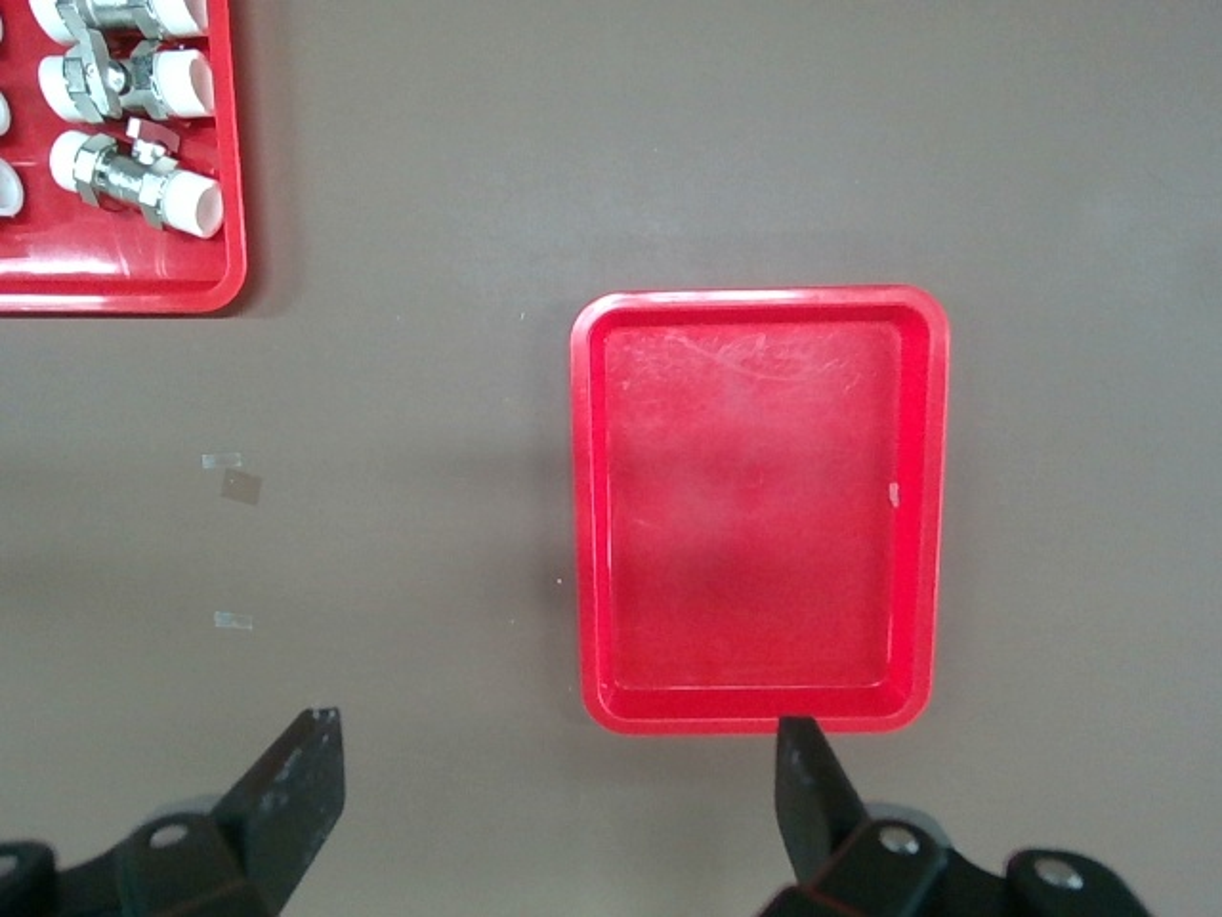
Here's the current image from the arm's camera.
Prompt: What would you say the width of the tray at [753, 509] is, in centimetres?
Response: 26.5 cm

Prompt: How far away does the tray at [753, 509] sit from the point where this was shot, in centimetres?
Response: 56.0 cm

